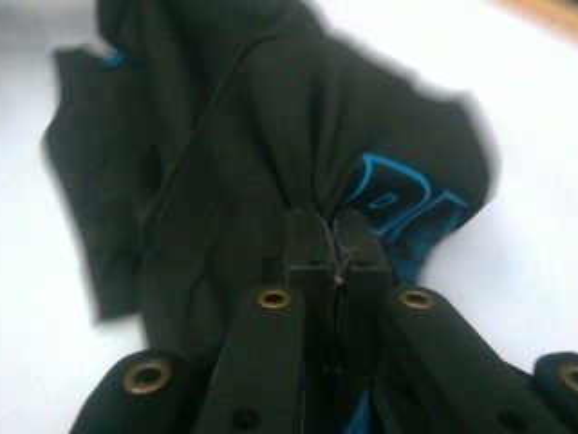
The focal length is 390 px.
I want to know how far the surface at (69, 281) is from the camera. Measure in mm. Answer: Looks like 189 mm.
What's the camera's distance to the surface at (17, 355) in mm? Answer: About 169 mm from the camera.
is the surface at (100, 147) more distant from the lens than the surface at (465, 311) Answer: yes
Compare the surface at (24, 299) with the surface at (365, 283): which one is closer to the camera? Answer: The surface at (365, 283) is nearer.
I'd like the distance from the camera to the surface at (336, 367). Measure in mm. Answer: 82 mm or so.
